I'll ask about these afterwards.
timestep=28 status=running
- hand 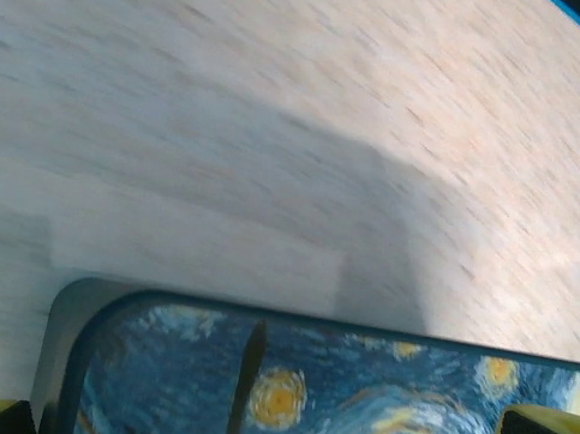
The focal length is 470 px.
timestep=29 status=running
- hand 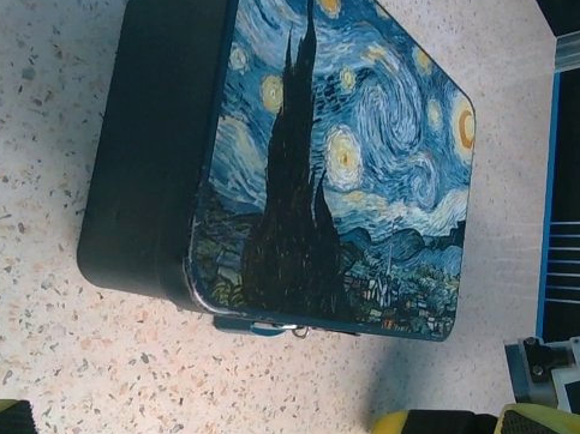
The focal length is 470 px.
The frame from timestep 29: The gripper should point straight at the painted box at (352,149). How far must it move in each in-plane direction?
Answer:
Move 3.3 centimeters right and 2.9 centimeters up.
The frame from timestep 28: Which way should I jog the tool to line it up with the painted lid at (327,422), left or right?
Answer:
That's right.
